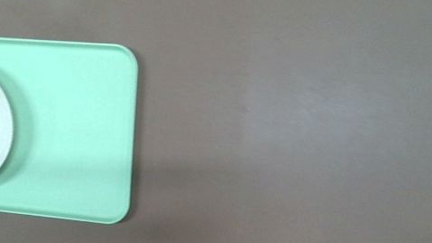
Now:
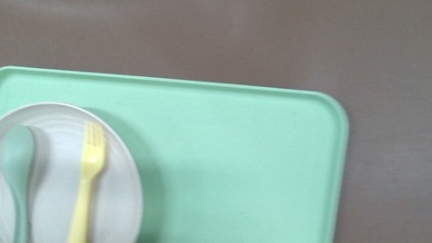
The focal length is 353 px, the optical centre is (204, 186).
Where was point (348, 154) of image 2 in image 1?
[142, 86]
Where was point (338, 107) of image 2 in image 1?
[131, 54]
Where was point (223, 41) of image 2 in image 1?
[60, 13]
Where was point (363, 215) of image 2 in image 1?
[154, 125]
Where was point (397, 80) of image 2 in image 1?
[169, 35]
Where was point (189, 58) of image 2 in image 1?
[39, 25]
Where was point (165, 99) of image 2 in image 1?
[26, 53]
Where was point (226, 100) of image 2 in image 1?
[64, 53]
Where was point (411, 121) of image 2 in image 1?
[179, 62]
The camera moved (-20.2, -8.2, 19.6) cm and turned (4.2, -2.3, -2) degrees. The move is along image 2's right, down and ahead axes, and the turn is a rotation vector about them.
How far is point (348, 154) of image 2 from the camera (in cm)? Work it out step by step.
Same point in image 1: (142, 86)
Lens distortion: small
With the camera's turn undone = (142, 86) rotated by (-4.2, 2.3, 2) degrees = (160, 112)
Disparity in x = 160 − 348 = -188 px
Pixels from centre = 160 − 204 = -44 px
Depth = (focal length × move right − pixels from centre × move ahead) ÷ disparity = (353 × (-20.2) − (-44) × 19.6) ÷ (-188) = (-7130.6 − (-862.4)) ÷ (-188) = -6268.2 ÷ (-188) = 33.3 cm
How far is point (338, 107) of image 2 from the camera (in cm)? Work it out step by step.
Same point in image 1: (131, 54)
Lens distortion: small
With the camera's turn undone = (131, 54) rotated by (-4.2, 2.3, 2) degrees = (151, 81)
Disparity in x = 151 − 338 = -187 px
Pixels from centre = 151 − 204 = -53 px
Depth = (focal length × move right − pixels from centre × move ahead) ÷ disparity = (353 × (-20.2) − (-53) × 19.6) ÷ (-187) = (-7130.6 − (-1038.8)) ÷ (-187) = -6091.8 ÷ (-187) = 32.6 cm
